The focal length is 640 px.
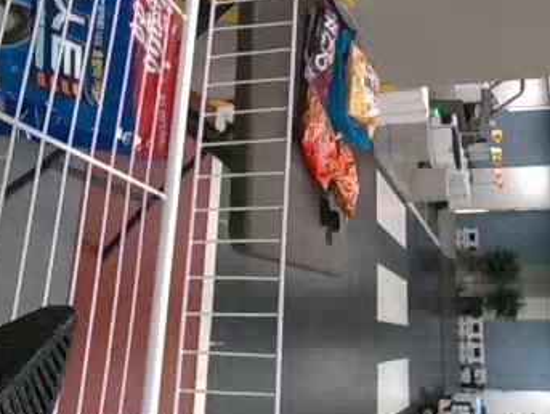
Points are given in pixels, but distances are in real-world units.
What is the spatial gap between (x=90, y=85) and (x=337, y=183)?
1.129 meters

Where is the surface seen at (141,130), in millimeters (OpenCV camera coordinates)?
(-106, -62, 517)

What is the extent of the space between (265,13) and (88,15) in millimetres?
815

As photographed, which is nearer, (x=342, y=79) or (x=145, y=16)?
(x=145, y=16)

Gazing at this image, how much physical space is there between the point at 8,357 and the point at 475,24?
198.0 cm

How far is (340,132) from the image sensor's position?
1.600 m

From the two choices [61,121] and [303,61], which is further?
[303,61]

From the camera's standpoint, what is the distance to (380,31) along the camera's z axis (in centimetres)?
196.1

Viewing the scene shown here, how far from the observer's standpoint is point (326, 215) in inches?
63.81

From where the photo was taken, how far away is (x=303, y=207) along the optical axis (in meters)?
1.466

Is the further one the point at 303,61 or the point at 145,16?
the point at 303,61

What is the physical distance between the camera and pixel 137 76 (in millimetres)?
510

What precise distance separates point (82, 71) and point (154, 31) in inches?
2.98

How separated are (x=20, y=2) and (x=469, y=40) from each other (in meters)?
1.789

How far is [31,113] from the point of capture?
469 mm

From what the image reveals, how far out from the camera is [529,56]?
6.889 ft

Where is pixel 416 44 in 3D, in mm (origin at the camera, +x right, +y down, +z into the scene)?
(470, -543, 2035)

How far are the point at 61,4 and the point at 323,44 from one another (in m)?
1.070

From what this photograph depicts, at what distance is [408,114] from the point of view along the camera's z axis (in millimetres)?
2621

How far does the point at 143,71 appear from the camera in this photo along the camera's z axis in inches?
20.28

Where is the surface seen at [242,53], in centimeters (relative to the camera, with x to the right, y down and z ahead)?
(-5.7, -27.9, 113.4)
